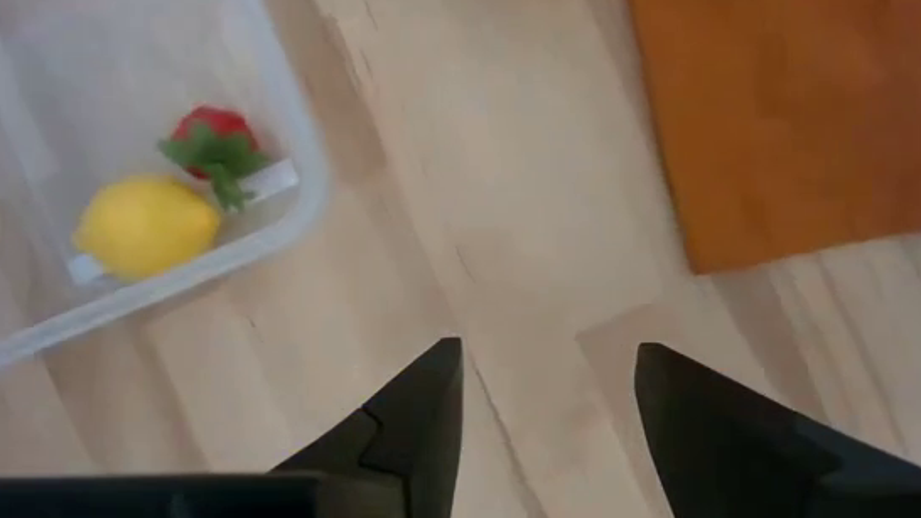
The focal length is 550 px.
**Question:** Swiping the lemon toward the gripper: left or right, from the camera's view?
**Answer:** right

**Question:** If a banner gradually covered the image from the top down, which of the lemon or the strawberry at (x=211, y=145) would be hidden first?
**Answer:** the strawberry

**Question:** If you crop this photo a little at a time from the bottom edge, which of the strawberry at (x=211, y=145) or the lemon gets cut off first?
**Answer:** the lemon

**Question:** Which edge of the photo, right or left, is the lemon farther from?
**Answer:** right

